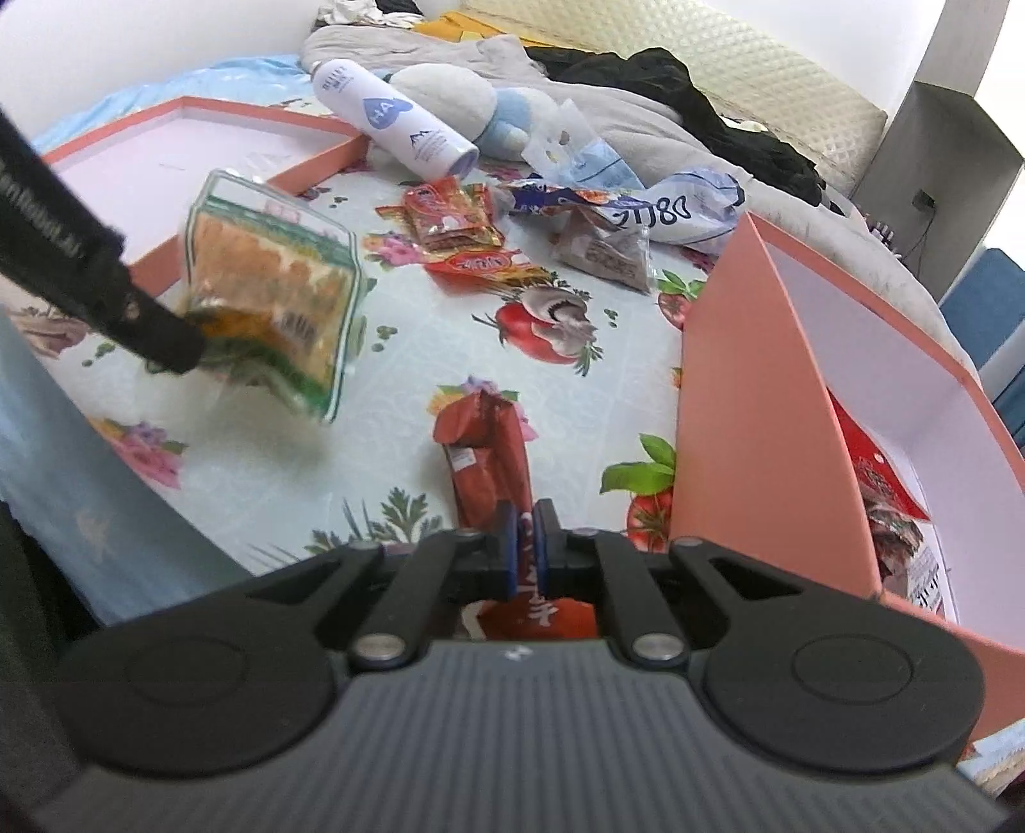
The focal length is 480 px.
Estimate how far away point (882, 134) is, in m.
1.30
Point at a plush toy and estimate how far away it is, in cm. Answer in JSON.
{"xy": [474, 108], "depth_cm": 44.0}
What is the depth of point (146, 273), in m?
0.21
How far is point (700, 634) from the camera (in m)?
0.07
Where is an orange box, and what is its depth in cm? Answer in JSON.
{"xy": [756, 410], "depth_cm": 18.5}
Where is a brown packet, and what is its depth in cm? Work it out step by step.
Pixel: (602, 250)
Opposite edges: (559, 232), (648, 261)
Apparent size = sqrt((648 - 559)^2 + (261 - 232)^2) = 94 px
Physical size: about 8.2 cm
Distance from the camera = focal length * physical size / apparent size = 480 * 8.2 / 94 = 41.9 cm
